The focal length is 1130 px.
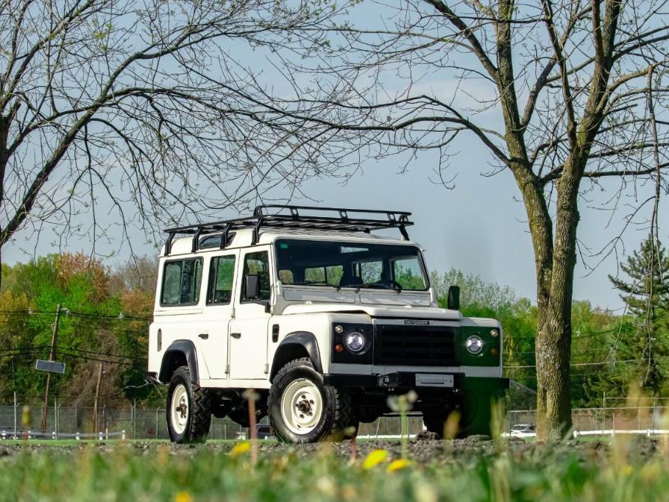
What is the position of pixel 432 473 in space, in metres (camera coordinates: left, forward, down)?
(-0.45, 5.23, 1.03)

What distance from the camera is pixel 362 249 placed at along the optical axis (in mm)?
13519

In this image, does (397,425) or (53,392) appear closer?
(397,425)

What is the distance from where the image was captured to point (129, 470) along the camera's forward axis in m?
5.07

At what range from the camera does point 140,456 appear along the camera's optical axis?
6.45 m

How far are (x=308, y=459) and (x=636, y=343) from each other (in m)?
7.14

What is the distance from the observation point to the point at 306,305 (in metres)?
12.5

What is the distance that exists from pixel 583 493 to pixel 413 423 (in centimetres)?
4648

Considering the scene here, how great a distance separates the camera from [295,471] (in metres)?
5.17

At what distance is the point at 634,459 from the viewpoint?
19.4 feet

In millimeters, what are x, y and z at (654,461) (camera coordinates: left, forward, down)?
(-1637, 5792, 1078)

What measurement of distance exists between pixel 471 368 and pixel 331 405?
181 centimetres

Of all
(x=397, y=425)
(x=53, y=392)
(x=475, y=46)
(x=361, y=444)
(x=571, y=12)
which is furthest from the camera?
(x=53, y=392)

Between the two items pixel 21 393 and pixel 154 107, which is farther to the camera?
pixel 21 393

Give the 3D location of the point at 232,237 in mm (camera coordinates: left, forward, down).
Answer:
(1266, 13966, -168)

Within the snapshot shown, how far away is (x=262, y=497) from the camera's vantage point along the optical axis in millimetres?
4150

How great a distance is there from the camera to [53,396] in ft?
252

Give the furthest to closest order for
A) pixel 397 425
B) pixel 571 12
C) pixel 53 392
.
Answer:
pixel 53 392 > pixel 397 425 > pixel 571 12

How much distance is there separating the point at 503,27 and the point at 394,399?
10.8 m

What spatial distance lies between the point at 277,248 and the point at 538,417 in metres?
4.06

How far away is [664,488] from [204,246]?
10.5m

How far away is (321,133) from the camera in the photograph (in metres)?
14.2
